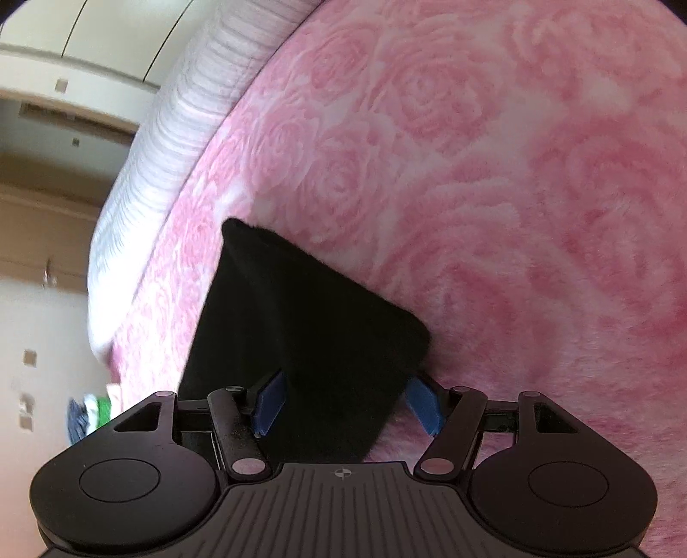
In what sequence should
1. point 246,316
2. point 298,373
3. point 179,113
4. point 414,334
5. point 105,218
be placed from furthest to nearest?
point 105,218 → point 179,113 → point 246,316 → point 298,373 → point 414,334

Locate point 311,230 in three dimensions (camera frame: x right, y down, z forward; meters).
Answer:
(-0.026, -0.054, 0.248)

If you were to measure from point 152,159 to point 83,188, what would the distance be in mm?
2614

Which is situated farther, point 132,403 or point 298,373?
point 132,403

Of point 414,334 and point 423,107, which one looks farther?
point 423,107

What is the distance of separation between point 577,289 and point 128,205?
71.0 cm

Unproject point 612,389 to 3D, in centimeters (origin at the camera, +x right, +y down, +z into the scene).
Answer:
(11.0, 3.7, 9.2)

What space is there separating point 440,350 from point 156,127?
561 mm

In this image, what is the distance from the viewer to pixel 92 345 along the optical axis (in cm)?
88.3

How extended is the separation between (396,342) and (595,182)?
0.13 meters

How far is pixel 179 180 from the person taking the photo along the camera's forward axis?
19.74 inches

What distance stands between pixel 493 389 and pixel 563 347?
3.8 centimetres

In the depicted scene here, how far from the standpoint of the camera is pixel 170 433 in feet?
0.21

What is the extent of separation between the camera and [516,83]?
139mm

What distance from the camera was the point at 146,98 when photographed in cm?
139.8

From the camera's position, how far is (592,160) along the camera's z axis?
109 mm

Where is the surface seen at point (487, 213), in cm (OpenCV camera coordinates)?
(7.4, -4.4, 14.9)

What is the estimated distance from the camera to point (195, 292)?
0.40 metres

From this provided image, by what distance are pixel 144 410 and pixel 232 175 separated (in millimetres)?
369

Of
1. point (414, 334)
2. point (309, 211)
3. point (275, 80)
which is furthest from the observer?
point (275, 80)

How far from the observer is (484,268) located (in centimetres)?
14.6

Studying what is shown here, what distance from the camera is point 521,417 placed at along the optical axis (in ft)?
0.24

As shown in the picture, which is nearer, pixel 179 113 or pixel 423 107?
pixel 423 107
